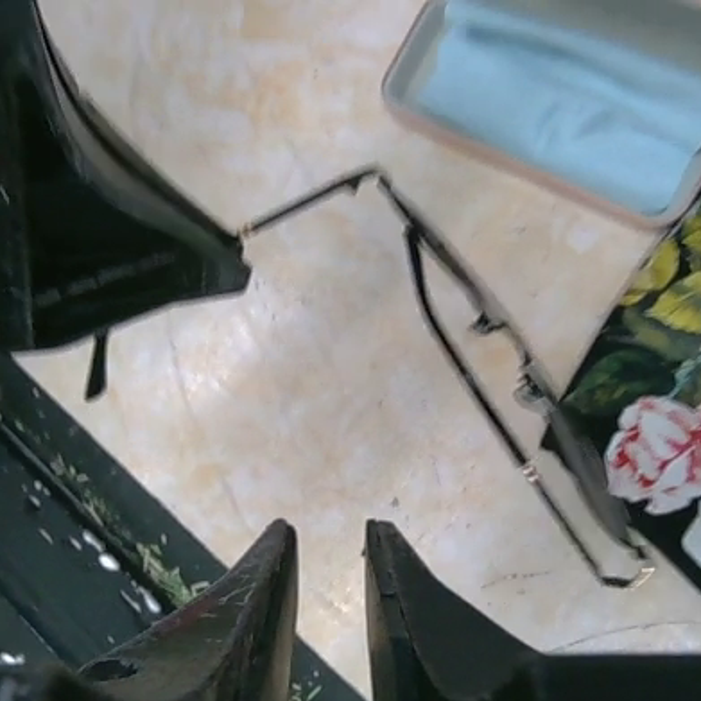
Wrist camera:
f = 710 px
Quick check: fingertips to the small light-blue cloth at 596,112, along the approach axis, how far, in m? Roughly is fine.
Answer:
0.25 metres
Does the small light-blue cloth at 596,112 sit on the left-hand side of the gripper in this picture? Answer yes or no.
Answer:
No
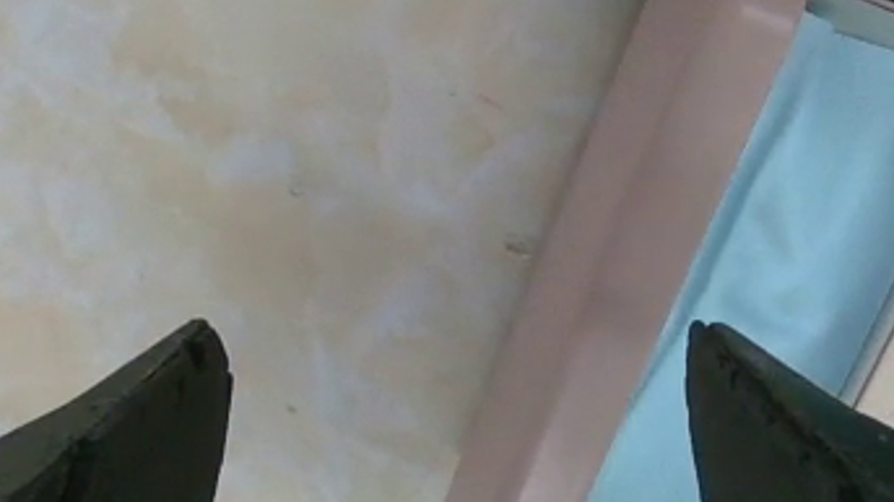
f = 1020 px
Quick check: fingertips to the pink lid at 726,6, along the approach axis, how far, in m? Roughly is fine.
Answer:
0.05 metres
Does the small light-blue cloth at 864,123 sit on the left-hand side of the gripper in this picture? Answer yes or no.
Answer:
No
